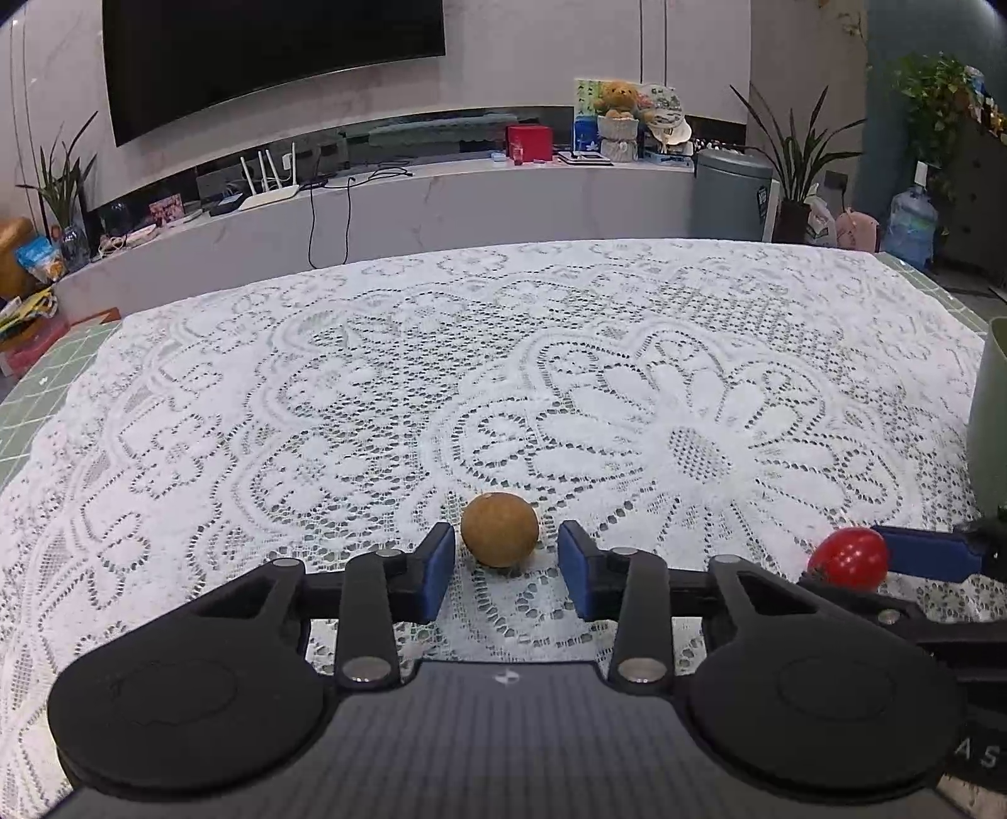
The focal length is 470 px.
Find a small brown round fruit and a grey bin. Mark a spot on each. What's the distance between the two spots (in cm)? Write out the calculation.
Small brown round fruit: pixel (498, 521), depth ≈ 15.5 cm
Grey bin: pixel (732, 183), depth ≈ 116.8 cm
Offset in the image plane ≈ 101.6 cm
Depth offset = 116.8 − 15.5 = 101.3 cm
Straight-line distance = √(offset in the image plane² + depth offset²) = √(101.6² + 101.3²) = 143.5 cm
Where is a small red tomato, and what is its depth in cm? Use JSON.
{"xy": [851, 558], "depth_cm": 12.6}
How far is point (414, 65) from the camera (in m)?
1.211
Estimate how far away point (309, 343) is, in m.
0.297
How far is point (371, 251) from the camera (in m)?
1.368
